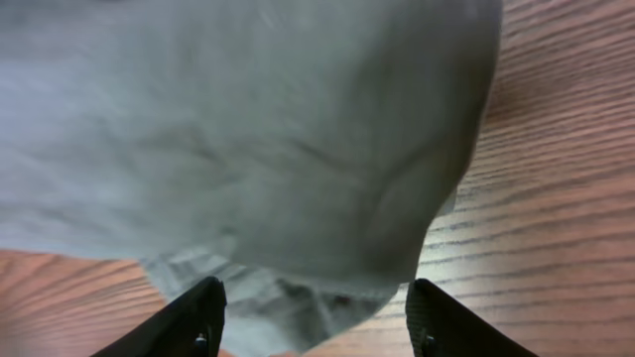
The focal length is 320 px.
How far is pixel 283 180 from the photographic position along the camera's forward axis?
6.64 inches

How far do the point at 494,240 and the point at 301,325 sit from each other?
0.394 feet

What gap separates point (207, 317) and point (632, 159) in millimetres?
157

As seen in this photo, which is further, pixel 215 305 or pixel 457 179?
pixel 457 179

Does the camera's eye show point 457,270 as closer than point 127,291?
Yes

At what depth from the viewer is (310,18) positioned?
5.33 inches

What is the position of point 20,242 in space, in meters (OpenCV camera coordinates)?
(-0.249, 0.055, 0.269)

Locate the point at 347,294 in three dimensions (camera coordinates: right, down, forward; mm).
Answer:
(19, 66, 180)

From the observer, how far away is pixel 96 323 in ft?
0.93

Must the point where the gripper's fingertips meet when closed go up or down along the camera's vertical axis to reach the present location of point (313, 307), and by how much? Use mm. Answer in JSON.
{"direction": "down", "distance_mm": 42}

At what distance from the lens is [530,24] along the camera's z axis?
0.12 meters

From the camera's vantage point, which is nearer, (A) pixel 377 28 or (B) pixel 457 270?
(A) pixel 377 28

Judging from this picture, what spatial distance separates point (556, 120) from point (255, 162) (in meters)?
0.13

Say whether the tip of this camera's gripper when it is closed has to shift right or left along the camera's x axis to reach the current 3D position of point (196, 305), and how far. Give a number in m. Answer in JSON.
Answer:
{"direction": "left", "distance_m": 0.027}

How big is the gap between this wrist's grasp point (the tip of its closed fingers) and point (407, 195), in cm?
7.7

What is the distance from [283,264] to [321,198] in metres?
0.05

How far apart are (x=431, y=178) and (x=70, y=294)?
317 mm

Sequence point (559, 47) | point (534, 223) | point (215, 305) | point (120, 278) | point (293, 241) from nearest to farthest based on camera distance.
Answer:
point (215, 305), point (559, 47), point (534, 223), point (293, 241), point (120, 278)

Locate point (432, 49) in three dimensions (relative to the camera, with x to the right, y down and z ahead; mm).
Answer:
(47, -51, 128)

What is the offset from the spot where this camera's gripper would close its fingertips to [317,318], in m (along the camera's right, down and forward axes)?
(0.002, 0.050, 0.096)

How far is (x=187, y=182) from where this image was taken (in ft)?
0.62

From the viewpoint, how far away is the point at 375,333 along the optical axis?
0.19 meters

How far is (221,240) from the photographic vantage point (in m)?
0.20

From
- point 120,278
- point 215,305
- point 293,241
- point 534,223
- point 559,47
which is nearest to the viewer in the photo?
point 215,305

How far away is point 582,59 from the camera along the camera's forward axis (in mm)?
114

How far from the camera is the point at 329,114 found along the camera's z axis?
0.485 ft

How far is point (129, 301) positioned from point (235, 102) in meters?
0.20
